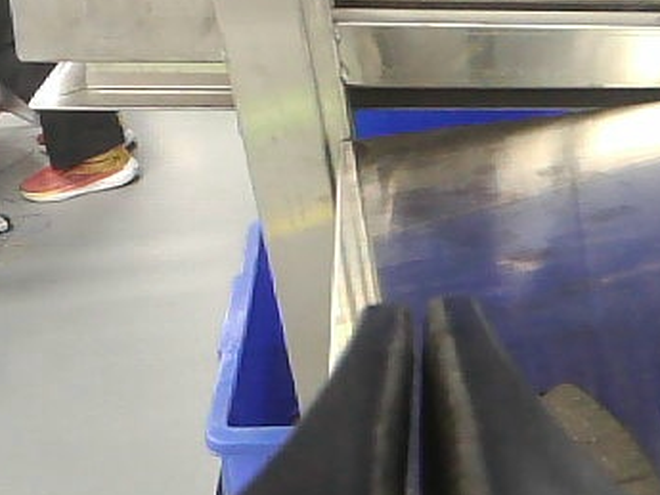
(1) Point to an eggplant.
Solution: I can't see the eggplant here.
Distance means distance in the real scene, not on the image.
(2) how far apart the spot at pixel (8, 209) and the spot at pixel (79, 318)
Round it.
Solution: Going straight from the spot at pixel (8, 209) to the spot at pixel (79, 318) covers 2 feet.
